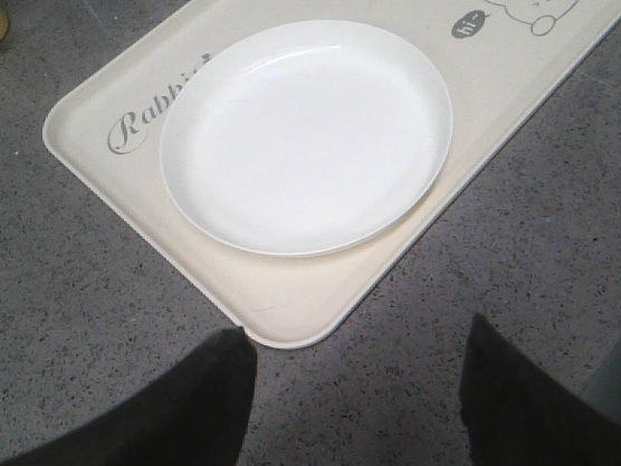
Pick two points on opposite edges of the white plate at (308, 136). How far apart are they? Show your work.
Real size ≈ 18.3 cm
Edges: (162, 138), (450, 138)
Size in the image = 450 - 162 = 288 px
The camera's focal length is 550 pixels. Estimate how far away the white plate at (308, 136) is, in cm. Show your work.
Depth = focal length · real size / size in the image = 550 · 18.3 / 288 = 34.9 cm
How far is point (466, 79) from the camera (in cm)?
37.1
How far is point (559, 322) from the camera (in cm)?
28.8
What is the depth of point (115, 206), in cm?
34.3
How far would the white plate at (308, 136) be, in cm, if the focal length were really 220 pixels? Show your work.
Depth = focal length · real size / size in the image = 220 · 18.3 / 288 = 14.0 cm
